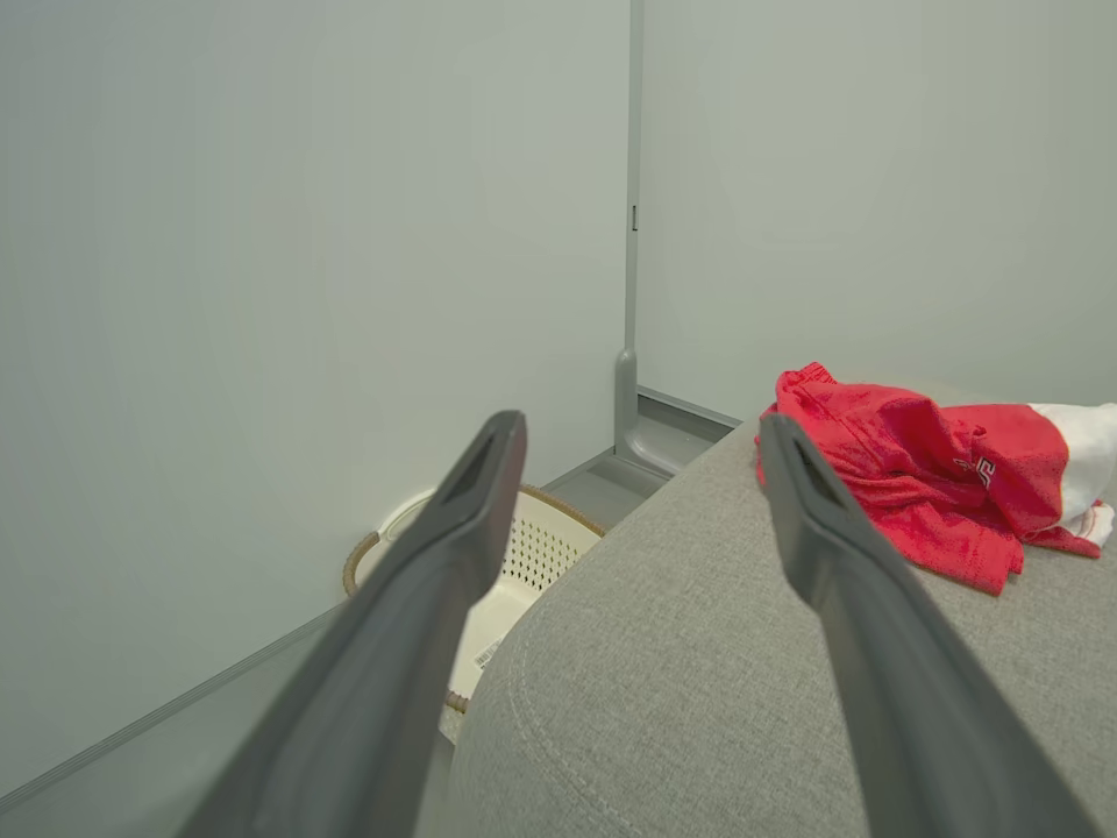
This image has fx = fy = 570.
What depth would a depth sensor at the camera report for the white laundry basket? about 0.699 meters
